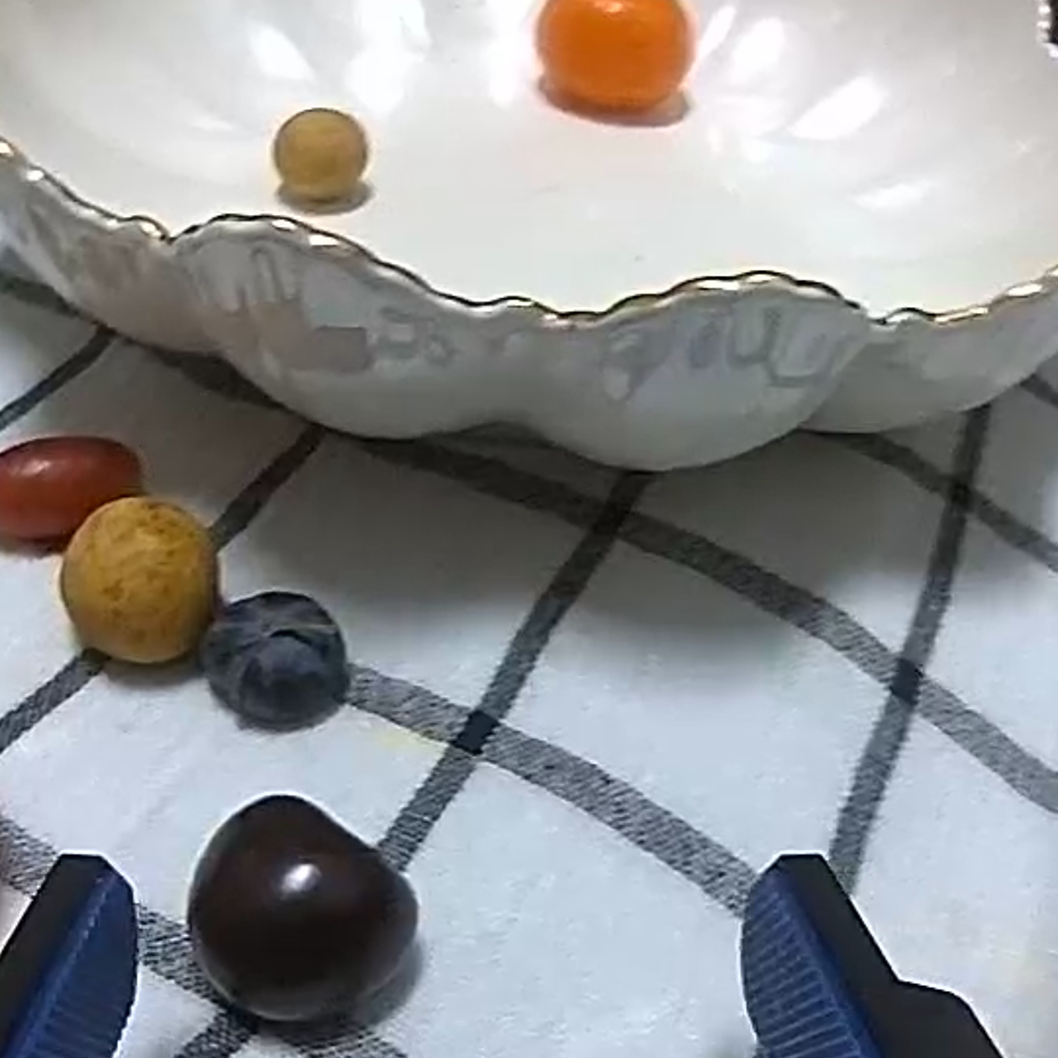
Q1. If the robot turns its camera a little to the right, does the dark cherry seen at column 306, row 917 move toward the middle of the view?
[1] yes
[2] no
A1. 2

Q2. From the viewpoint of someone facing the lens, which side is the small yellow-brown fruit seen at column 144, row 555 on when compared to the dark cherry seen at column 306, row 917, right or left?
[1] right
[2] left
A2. 1

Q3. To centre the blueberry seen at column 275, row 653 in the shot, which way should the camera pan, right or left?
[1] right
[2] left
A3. 2

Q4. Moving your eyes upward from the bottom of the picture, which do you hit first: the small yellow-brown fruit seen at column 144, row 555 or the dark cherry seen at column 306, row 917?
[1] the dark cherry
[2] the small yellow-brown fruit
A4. 1

